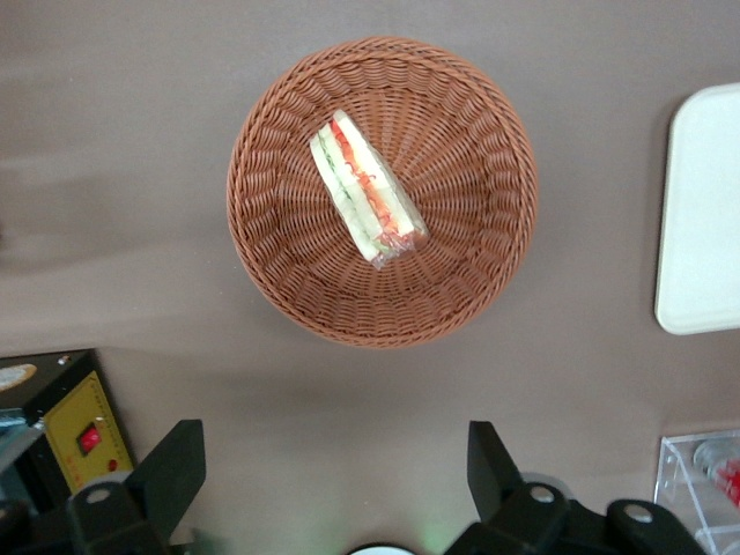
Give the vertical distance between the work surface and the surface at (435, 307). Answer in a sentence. The surface at (435, 307) is 3.5cm above the work surface.
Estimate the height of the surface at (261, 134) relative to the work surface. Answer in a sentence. The surface at (261, 134) is 4.7cm above the work surface.
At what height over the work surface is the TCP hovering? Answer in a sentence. The tool tip's height over the work surface is 34.1cm.
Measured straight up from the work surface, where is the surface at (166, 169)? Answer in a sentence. The surface at (166, 169) is 0.0cm above the work surface.
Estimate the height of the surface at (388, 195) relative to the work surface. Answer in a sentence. Relative to the work surface, the height of the surface at (388, 195) is 11.0cm.
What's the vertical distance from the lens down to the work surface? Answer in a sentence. The lens's height over the work surface is 47.6cm.
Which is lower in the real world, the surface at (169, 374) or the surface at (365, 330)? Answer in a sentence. The one that's lower is the surface at (169, 374).
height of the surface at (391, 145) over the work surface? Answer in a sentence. Measured up from the work surface, the surface at (391, 145) is at 1.9cm.
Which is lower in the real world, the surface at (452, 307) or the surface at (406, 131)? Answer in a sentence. The one that's lower is the surface at (406, 131).
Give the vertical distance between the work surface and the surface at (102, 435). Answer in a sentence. Measured up from the work surface, the surface at (102, 435) is at 4.2cm.
